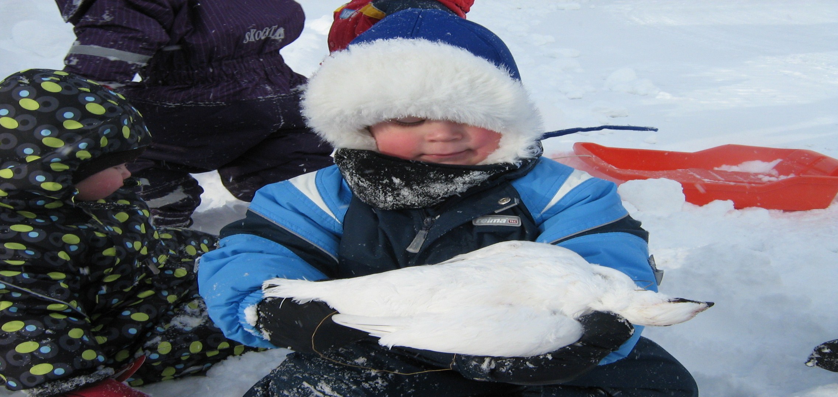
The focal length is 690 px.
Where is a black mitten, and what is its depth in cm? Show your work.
Position in the image: (546, 364)
Endpoints: (411, 355), (633, 333)
Size in pixels = sqrt((633 - 411)**2 + (355 - 333)**2) = 223 px
Physical size ~ 18.1 cm
Distance = focal length * physical size / size in pixels = 690 * 18.1 / 223 = 56.0 cm
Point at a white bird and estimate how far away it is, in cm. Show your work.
Position in the image: (487, 301)
Endpoints: (266, 295), (712, 305)
Size in pixels = sqrt((712 - 266)**2 + (305 - 295)**2) = 446 px
Physical size ~ 36.7 cm
Distance = focal length * physical size / size in pixels = 690 * 36.7 / 446 = 56.8 cm
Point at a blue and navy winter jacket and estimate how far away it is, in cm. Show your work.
Position in the image: (382, 239)
Endpoints: (201, 259), (637, 222)
Size in pixels = sqrt((637 - 201)**2 + (259 - 222)**2) = 438 px
Physical size ~ 47.0 cm
Distance = focal length * physical size / size in pixels = 690 * 47.0 / 438 = 74.0 cm
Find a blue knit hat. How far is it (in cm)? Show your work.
Position in the image: (423, 83)
Endpoints: (311, 78), (525, 90)
Size in pixels = sqrt((525 - 311)**2 + (90 - 78)**2) = 214 px
Physical size ~ 22.9 cm
Distance = focal length * physical size / size in pixels = 690 * 22.9 / 214 = 73.8 cm
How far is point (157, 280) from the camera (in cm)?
89.8
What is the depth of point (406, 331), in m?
0.55
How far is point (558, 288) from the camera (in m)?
0.56
